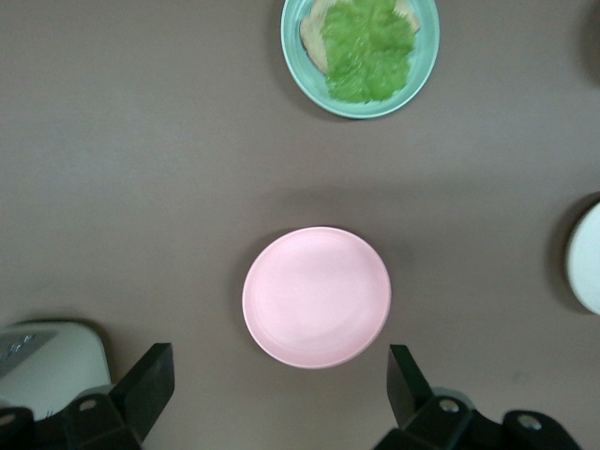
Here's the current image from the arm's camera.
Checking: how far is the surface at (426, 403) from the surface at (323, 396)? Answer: 46.7 cm
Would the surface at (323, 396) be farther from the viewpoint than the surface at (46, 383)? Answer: Yes
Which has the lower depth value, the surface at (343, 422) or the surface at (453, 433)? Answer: The surface at (453, 433)
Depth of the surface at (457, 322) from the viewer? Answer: 54.5 cm
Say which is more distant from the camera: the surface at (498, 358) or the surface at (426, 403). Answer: The surface at (498, 358)
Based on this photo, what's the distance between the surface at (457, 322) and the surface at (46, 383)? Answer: 52.1 cm
